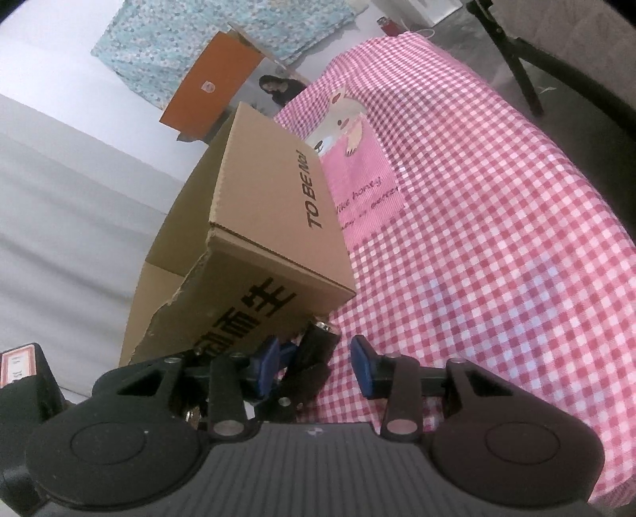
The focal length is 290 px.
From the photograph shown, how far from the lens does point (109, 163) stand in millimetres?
1153

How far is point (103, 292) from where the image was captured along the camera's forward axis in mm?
1066

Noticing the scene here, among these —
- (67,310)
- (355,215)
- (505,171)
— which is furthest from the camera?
(67,310)

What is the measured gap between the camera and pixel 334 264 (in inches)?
8.03

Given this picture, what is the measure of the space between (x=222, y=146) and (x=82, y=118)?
4.662 feet

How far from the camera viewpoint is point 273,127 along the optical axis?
0.918 feet

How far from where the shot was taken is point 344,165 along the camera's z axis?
278mm

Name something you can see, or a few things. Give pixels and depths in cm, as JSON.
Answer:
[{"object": "cylinder", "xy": [318, 342], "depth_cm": 16.5}, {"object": "box wall", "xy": [247, 302], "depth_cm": 18.4}]

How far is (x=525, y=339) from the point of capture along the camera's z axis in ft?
0.348

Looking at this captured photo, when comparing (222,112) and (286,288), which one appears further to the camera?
(222,112)

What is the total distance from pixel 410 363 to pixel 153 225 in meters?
1.568

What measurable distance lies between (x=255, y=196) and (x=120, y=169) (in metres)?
1.446

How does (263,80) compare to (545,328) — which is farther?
(263,80)

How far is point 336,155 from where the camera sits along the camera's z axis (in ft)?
0.972

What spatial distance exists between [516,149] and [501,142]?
13 mm

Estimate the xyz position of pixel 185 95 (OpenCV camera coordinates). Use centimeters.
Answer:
(-47.6, -64.0, 88.3)

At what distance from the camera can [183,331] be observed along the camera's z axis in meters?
0.196

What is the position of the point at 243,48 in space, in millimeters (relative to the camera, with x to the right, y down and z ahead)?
(-249, -777, 812)
